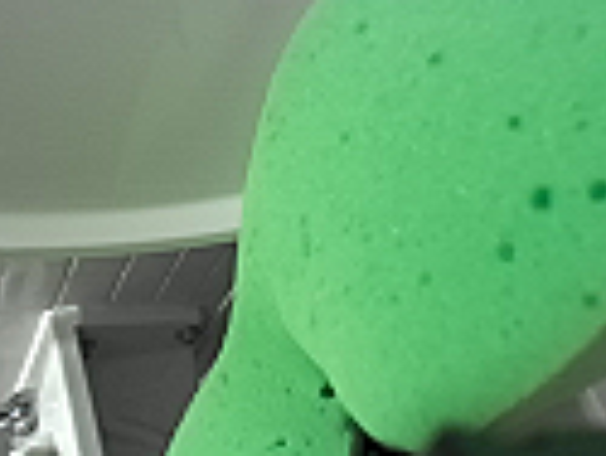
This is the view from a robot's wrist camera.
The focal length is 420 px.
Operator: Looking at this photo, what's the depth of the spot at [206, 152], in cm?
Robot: 18.3
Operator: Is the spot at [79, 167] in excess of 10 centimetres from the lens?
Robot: yep
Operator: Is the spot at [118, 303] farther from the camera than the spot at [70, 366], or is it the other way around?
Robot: spot at [118, 303]
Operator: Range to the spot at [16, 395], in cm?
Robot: 71.8
